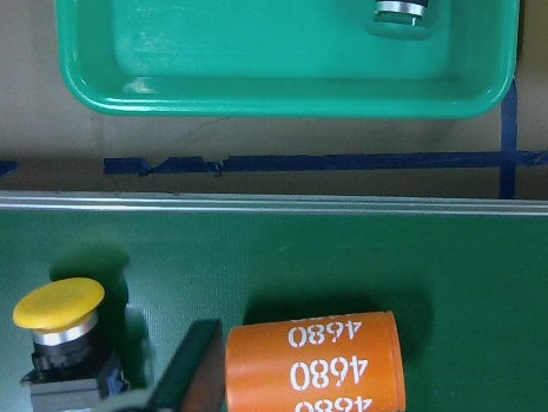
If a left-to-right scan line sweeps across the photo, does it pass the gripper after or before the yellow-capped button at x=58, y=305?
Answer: after
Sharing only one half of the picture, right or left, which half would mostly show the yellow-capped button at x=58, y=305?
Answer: left
